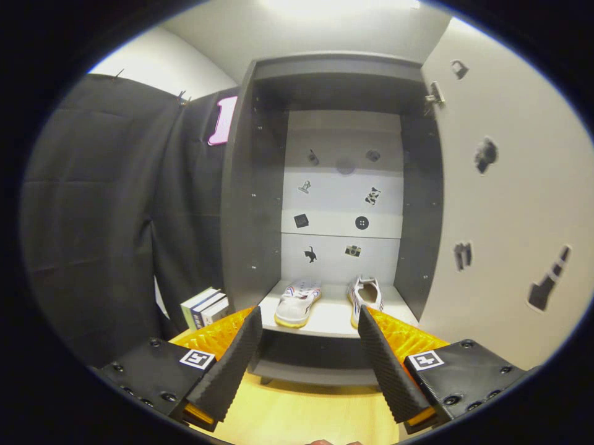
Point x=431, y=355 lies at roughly 0.055 m from the camera.
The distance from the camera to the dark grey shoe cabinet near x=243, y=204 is 0.340 m.
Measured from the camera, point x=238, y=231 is 0.326 m away.
